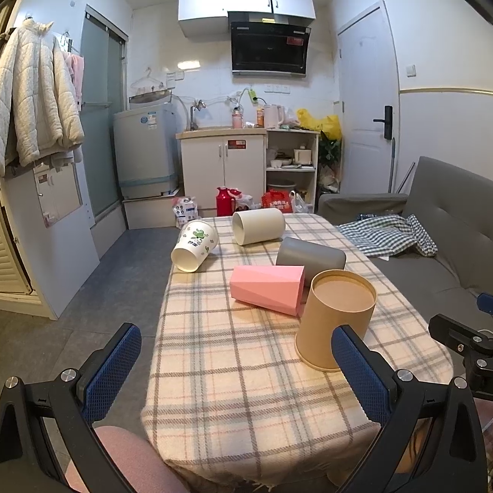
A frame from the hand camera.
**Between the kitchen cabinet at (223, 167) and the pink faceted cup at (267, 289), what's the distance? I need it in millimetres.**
1775 millimeters or so.

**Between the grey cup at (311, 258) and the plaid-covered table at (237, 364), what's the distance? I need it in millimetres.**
185 millimeters or so.

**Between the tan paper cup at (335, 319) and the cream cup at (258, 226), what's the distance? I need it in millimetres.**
303 millimeters or so.

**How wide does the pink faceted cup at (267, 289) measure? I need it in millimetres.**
Maybe 58 millimeters.

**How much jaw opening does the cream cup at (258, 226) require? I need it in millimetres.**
Around 70 millimeters across.

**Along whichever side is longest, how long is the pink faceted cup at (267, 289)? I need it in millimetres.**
99 millimeters, roughly.

